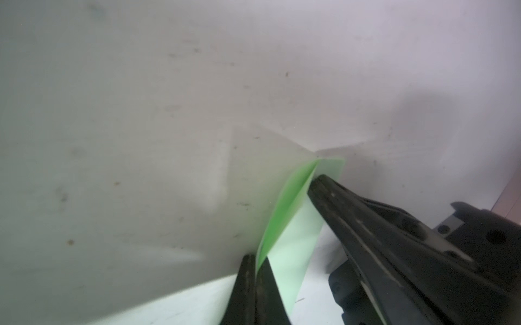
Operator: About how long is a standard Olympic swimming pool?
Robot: 50 metres
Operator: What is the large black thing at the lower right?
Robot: Part of a robot gripper
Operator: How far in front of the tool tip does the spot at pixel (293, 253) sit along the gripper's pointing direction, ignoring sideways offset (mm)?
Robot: 12 mm
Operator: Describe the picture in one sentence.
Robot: Black gripper parts are seen close up beside a thin, bright green and pale piece, against a whitish surface with small dark specks.
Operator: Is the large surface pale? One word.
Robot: Yes
